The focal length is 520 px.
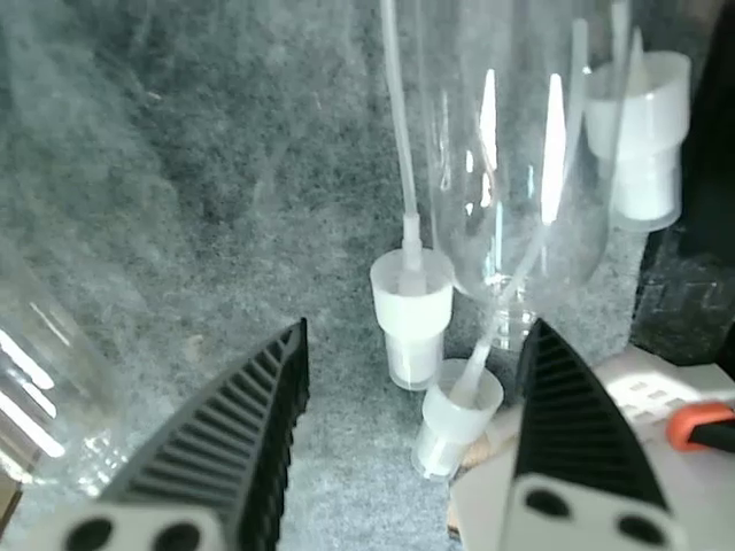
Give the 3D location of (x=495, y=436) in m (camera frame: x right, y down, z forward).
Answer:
(0.045, 0.054, 0.174)

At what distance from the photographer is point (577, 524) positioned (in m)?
0.070

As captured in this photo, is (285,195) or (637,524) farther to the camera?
(285,195)

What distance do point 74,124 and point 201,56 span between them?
33 millimetres

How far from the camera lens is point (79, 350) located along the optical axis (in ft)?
0.515

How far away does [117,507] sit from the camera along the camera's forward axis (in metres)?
0.075

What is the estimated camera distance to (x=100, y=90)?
0.369 feet

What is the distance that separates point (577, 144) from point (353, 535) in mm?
188

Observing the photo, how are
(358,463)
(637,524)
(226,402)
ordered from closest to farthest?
1. (637,524)
2. (226,402)
3. (358,463)

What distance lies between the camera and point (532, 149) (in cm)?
12.7

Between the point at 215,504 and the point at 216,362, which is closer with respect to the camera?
the point at 215,504

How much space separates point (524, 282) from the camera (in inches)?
5.91

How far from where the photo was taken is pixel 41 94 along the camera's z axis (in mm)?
111

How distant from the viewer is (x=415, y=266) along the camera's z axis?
5.32 inches

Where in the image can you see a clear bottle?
(517, 162)

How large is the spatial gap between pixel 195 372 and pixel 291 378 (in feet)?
0.218

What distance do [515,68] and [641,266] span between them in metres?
0.072

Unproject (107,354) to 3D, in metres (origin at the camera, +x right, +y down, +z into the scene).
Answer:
(-0.077, 0.025, 0.160)
